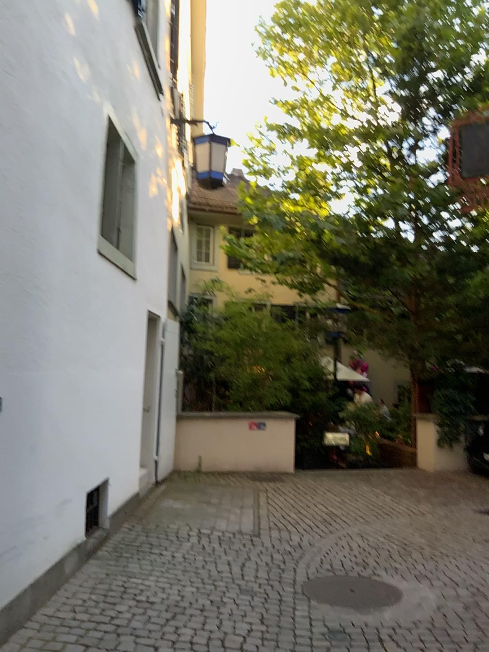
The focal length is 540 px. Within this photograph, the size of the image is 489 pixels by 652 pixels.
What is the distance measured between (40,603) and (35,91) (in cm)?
290

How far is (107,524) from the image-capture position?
4457 mm

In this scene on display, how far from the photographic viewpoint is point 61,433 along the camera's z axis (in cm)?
342

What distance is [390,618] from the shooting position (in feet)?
11.8

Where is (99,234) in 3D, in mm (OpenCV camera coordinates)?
(-1110, -652, 4195)

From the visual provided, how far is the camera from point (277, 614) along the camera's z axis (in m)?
3.62

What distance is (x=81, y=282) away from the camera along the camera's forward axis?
3.75 m

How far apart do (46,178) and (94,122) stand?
108 cm

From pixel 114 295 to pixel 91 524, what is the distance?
1833 mm

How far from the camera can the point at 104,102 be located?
420 centimetres

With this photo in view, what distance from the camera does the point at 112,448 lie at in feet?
15.1

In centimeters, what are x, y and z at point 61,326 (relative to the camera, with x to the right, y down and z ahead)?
(-113, 4, 337)

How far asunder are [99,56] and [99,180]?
0.89m

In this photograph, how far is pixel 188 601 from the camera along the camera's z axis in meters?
3.62

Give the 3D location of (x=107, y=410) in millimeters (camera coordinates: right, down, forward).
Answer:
(-1114, 744, 4445)

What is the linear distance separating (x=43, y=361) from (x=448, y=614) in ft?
10.3

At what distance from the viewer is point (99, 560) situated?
4027 millimetres
